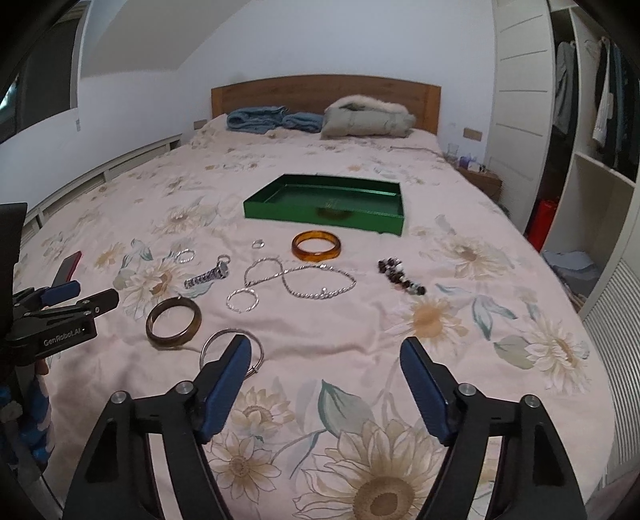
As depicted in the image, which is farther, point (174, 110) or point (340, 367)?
point (174, 110)

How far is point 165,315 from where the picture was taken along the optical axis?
10.02 inches

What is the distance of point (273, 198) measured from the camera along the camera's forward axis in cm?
54.2

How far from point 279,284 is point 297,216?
17.1 centimetres

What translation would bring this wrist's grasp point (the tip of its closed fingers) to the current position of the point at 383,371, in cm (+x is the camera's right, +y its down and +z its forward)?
(5.3, 5.5, 8.5)

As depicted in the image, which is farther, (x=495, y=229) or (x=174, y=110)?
(x=174, y=110)

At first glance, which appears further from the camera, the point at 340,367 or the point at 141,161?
the point at 141,161

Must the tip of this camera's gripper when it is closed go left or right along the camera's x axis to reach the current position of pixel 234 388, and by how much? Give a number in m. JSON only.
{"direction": "left", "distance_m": 0.037}

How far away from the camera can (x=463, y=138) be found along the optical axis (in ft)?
5.09

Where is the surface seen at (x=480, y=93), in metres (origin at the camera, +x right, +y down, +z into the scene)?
(1.215, -1.414, 1.265)

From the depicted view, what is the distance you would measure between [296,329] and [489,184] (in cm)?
174.0

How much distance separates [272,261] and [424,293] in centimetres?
21.3

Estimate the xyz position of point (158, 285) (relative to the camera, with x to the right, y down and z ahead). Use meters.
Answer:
(-0.241, 0.019, 0.296)

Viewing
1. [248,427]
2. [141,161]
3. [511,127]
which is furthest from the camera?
[141,161]

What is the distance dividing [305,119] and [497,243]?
1461 mm

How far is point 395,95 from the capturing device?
142.6 cm

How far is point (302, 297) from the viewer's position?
0.29m

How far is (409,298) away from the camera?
288mm

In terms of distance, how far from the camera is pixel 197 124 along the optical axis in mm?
1817

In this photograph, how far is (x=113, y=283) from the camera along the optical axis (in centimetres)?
29.2

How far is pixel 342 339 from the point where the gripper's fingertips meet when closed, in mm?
120

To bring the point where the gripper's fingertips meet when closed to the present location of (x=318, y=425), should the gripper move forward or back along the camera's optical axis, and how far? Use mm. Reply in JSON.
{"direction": "forward", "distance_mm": 46}

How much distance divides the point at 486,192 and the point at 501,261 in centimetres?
144.6

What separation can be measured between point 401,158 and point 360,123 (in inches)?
16.23

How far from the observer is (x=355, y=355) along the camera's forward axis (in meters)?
0.23

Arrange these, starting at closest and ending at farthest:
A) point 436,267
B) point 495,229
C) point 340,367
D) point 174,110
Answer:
point 340,367, point 436,267, point 495,229, point 174,110

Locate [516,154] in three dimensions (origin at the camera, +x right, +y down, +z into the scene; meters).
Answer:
(1.273, -0.791, 1.141)
